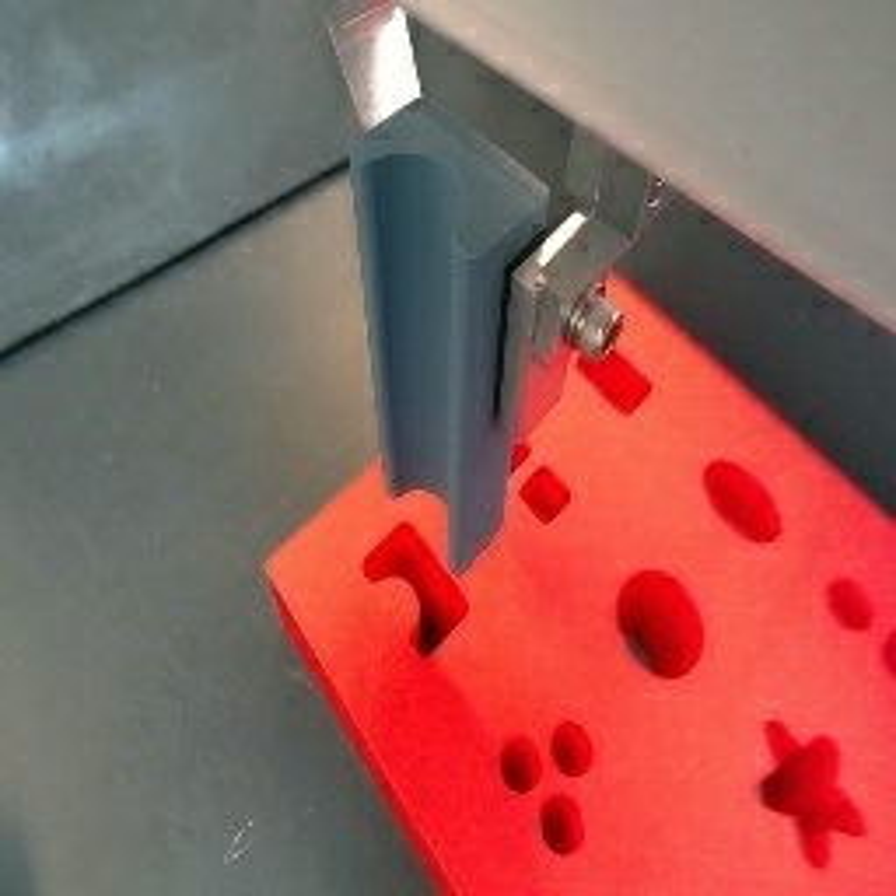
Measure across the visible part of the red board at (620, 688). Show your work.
True size ≈ 23.6 cm
Opposite edges: (417, 843), (866, 502)
Size in the image = sqrt((866 - 417)^2 + (843 - 502)^2) = 564 px
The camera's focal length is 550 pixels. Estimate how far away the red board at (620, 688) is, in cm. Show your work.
Distance = focal length * true size / size in the image = 550 * 23.6 / 564 = 23.0 cm
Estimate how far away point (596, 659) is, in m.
0.217
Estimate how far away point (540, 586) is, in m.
0.229
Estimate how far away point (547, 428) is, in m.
0.266
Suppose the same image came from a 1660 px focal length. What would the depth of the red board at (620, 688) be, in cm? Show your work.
Distance = focal length * true size / size in the image = 1660 * 23.6 / 564 = 69.5 cm
